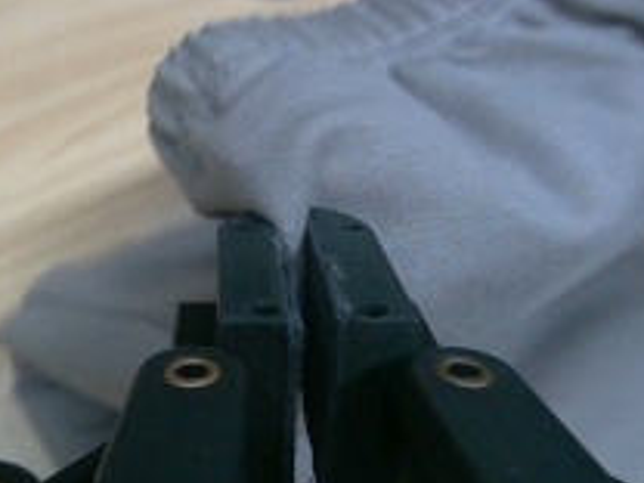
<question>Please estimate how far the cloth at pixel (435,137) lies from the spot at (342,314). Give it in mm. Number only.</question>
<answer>55</answer>
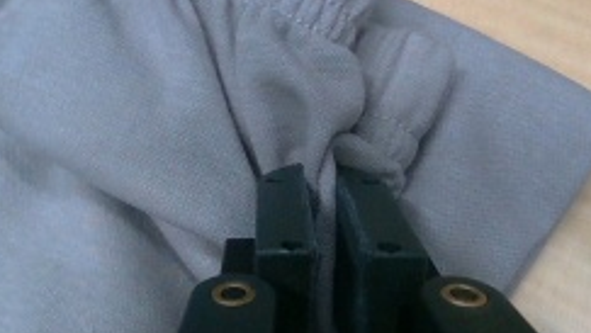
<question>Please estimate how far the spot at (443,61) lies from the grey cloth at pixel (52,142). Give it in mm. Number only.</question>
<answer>80</answer>
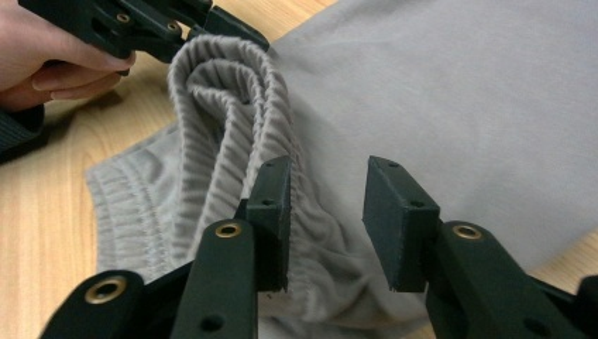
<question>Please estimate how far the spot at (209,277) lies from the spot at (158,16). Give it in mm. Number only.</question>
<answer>171</answer>
